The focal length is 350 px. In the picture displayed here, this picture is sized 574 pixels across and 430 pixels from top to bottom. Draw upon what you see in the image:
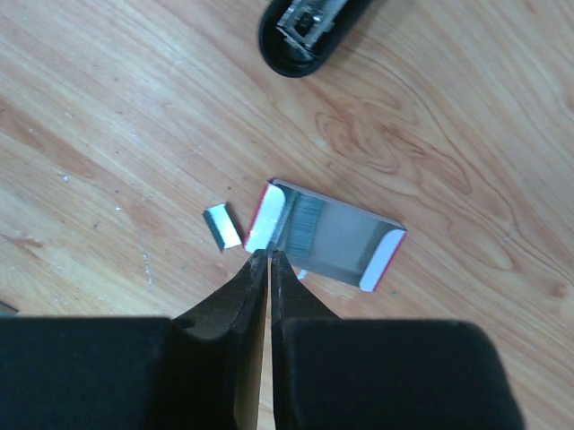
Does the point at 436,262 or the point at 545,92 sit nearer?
the point at 545,92

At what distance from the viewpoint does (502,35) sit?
5.51 inches

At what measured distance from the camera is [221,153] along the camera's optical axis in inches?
6.58

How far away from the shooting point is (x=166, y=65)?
0.153 meters

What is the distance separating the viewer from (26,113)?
165 millimetres

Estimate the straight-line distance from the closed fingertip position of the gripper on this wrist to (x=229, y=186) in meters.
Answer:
0.046

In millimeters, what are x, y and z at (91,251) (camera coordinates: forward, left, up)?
(194, 108, -22)

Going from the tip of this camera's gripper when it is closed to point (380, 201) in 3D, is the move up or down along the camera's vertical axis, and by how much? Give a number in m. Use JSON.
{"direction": "up", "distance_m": 0.025}

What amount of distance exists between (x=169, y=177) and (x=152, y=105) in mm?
35

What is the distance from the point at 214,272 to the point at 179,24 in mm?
123

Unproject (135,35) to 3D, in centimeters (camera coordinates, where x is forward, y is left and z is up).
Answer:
(14.8, 6.4, 7.6)

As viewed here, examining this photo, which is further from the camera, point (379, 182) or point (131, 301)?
point (131, 301)

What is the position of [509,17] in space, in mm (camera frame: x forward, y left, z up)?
(137, -90, 78)

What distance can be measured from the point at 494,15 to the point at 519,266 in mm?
123

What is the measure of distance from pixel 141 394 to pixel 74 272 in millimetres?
205

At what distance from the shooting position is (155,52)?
5.93 inches

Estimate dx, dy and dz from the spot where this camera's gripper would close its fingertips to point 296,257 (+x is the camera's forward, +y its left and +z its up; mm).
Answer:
(36, -13, -4)

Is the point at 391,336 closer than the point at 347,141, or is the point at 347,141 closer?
the point at 391,336

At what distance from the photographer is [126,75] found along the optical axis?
0.509 feet

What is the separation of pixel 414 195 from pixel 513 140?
49 mm

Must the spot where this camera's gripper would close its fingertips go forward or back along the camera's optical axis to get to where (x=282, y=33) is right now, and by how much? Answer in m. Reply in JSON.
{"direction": "back", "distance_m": 0.028}

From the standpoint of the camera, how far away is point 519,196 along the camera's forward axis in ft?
0.547

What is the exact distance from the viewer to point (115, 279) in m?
0.201

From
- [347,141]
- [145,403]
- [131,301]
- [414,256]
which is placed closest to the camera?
[145,403]

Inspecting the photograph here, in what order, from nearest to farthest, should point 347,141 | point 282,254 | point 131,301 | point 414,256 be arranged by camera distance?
point 282,254 < point 347,141 < point 414,256 < point 131,301

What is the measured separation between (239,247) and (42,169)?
0.354ft

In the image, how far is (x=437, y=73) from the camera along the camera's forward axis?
0.147m
